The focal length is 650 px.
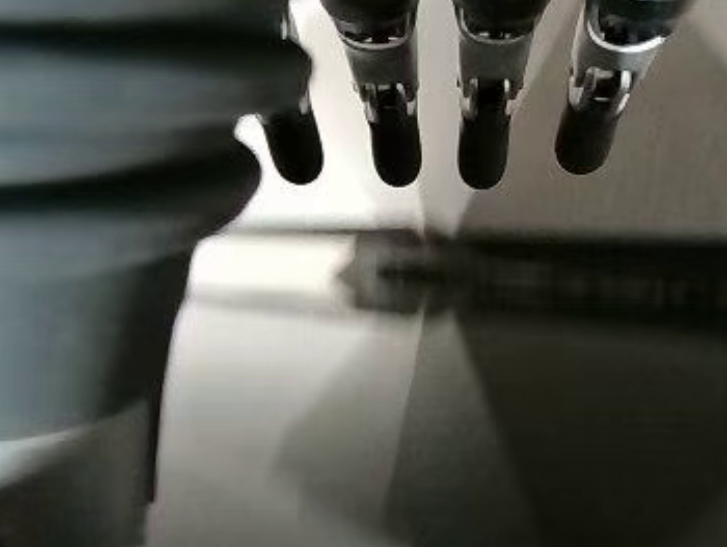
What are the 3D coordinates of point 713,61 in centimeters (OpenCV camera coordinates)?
(7.5, -4.5, 14.2)

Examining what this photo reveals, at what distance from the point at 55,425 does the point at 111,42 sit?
29 millimetres

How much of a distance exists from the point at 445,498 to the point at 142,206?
126 mm

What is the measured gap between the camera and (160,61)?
0.045 meters

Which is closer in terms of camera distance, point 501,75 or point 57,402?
point 57,402

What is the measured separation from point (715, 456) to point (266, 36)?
0.114 m

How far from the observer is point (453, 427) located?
0.520ft

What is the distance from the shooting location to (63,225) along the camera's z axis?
0.044m

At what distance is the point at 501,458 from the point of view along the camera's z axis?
5.83 inches

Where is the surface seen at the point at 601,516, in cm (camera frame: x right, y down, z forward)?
(3.8, 3.9, 10.0)

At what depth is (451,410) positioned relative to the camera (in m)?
0.160

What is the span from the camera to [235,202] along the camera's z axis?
5.4 cm

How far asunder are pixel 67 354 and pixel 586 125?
0.436 feet

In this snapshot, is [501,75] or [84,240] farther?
[501,75]

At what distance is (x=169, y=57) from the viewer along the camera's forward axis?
1.80 inches

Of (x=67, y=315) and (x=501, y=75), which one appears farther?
(x=501, y=75)

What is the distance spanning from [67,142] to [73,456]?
1.04 inches

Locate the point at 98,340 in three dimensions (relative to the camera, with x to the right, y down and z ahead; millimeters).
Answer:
(-20, 5, 51)

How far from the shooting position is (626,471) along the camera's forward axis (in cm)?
13.1

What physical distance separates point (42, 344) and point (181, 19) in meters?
0.024

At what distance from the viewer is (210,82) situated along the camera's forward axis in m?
0.047
